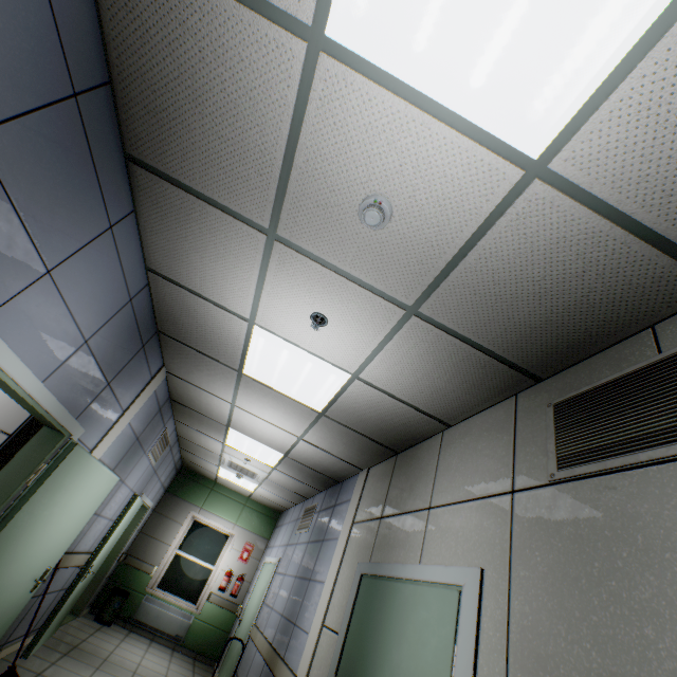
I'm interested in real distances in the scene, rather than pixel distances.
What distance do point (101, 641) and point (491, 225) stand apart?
28.8 ft

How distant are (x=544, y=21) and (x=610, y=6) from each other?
171 mm

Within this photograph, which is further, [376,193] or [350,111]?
[376,193]

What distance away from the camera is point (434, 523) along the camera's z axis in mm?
2590

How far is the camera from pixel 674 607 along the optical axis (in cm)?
112

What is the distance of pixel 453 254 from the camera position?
177cm

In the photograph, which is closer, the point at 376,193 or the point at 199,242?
the point at 376,193

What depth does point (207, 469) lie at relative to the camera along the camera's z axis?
8367 millimetres

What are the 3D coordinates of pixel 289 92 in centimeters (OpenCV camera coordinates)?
(-21, -107, 147)

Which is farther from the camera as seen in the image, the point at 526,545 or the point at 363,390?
the point at 363,390

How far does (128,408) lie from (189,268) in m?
2.27

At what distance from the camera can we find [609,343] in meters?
1.84

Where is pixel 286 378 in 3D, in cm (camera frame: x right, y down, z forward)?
(-53, 40, 343)

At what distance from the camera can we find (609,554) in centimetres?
138

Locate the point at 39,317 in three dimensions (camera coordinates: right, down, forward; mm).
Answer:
(-1824, -126, 2066)

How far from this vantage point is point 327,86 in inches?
55.2

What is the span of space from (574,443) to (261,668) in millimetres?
5353

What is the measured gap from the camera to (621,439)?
1.55m

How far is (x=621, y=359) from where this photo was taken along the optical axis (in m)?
1.77

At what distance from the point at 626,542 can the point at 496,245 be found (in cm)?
135

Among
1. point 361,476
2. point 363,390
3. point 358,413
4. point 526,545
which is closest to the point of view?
point 526,545

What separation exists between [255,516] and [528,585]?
8.94 meters

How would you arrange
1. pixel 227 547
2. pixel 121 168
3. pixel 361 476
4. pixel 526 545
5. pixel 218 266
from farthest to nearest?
pixel 227 547 → pixel 361 476 → pixel 218 266 → pixel 121 168 → pixel 526 545
